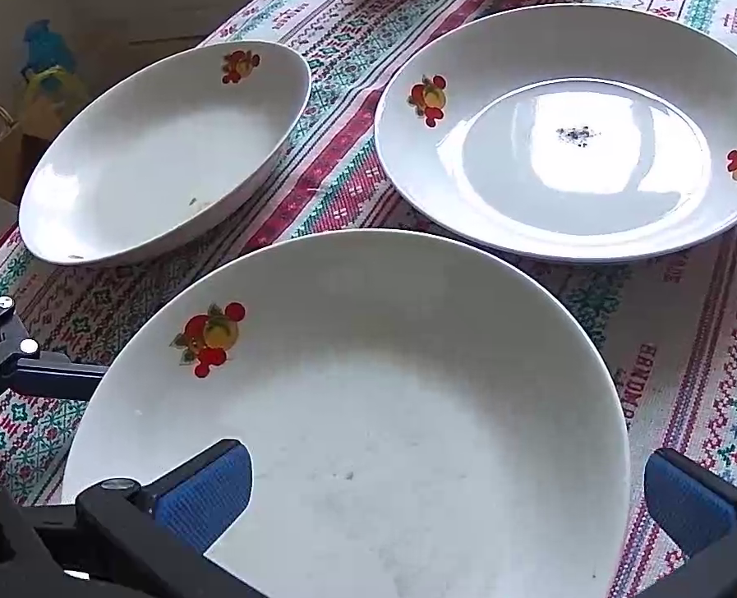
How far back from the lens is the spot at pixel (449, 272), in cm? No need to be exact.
Depth: 21 centimeters.
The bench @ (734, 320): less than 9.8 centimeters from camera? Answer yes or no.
No.
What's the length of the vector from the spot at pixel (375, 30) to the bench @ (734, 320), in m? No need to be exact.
About 0.30 meters.
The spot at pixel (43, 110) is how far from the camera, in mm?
That's 1040 millimeters.
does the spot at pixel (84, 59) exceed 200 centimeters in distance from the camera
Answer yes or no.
No.
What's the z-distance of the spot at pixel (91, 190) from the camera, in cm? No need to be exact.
34 centimeters.
